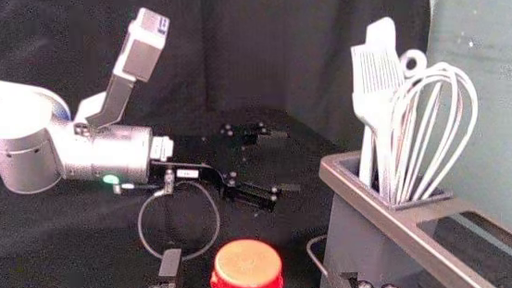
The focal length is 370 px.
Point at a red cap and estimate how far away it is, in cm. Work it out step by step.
Pixel: (246, 281)
Edge pixels: (211, 282), (282, 282)
Size in pixels = 282 - 211 = 71 px
Real size ≈ 3.0 cm
Depth = focal length · real size / size in pixels = 370 · 3.0 / 71 = 15.6 cm
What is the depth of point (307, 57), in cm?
83.6
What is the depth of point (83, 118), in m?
0.323
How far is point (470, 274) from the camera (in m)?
0.166
